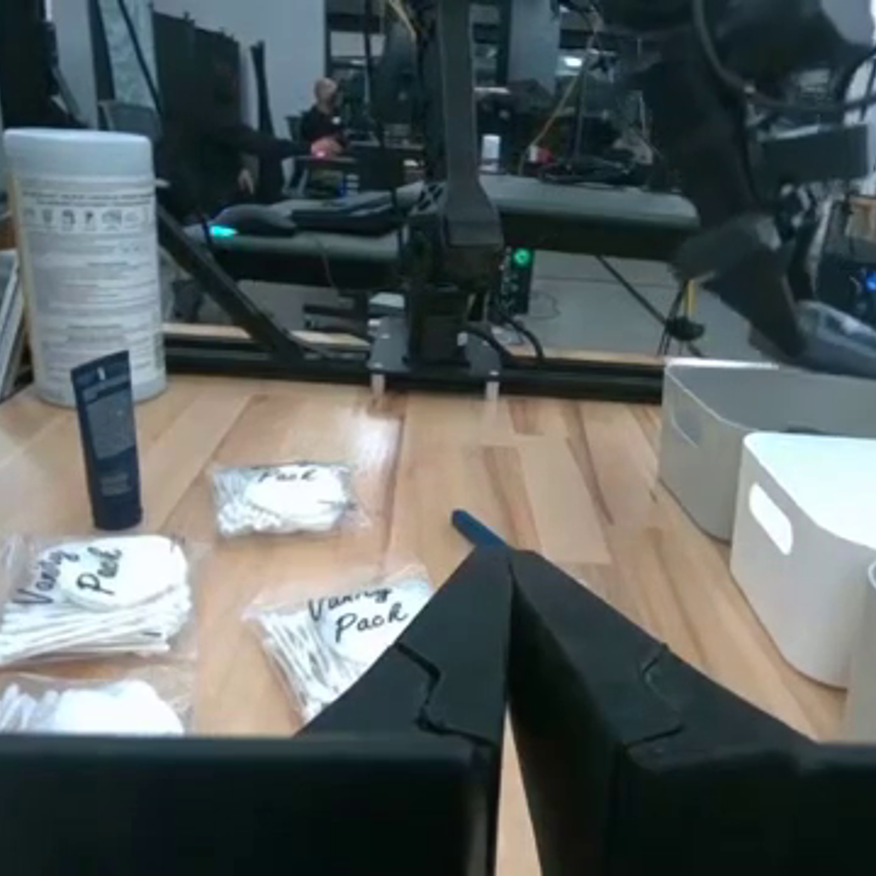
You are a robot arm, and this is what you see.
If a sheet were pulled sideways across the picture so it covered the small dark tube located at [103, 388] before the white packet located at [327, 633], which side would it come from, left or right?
left
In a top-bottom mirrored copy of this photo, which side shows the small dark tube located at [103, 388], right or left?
left
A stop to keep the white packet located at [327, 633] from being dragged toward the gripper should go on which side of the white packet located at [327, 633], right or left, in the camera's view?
right
